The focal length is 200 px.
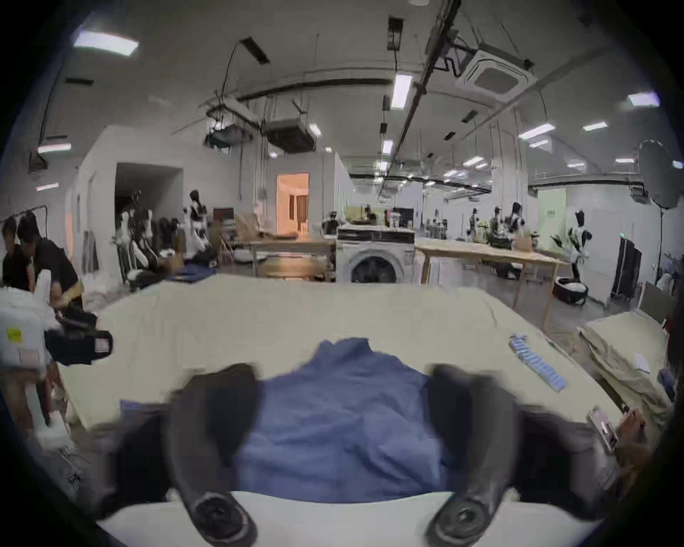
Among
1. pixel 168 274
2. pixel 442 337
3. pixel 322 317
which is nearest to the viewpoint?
pixel 442 337

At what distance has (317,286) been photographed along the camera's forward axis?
1066 millimetres

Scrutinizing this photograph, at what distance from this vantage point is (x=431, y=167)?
739.1cm

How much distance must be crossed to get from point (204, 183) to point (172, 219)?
1.532 metres

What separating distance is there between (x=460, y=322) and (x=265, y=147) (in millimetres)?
7139

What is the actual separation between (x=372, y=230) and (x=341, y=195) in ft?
20.126

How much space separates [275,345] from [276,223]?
21.216ft

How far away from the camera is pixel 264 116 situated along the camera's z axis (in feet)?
15.046

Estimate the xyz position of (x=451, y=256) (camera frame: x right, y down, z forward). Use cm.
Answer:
(81.0, -12.4, 135.3)

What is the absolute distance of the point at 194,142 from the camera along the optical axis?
380.3 cm

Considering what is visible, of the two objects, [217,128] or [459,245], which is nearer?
[459,245]

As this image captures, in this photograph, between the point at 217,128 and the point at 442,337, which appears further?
the point at 217,128

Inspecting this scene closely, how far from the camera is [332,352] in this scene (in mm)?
496

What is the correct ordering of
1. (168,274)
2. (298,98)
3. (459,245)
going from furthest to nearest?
(298,98), (168,274), (459,245)

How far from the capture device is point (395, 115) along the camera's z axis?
5990 mm

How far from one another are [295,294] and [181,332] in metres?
0.530

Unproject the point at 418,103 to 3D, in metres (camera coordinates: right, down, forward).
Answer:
(1.618, -3.638, 3.105)

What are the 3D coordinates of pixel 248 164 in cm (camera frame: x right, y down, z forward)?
(-291.8, -338.5, 527.1)

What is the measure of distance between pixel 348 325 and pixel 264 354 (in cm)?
29.1

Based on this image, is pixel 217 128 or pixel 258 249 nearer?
pixel 258 249

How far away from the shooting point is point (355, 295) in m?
0.937

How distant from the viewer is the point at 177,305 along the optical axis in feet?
2.274

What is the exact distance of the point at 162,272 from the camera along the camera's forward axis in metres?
2.188
